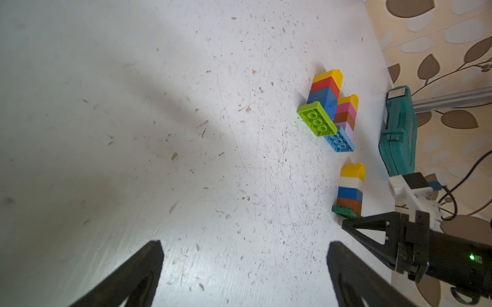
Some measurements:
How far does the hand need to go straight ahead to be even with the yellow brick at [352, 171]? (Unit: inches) approx. 8.4 in
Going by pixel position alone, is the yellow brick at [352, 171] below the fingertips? no
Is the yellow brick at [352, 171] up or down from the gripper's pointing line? down
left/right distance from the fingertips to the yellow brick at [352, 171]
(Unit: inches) right 8.0 in
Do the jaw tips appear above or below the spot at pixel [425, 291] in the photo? above
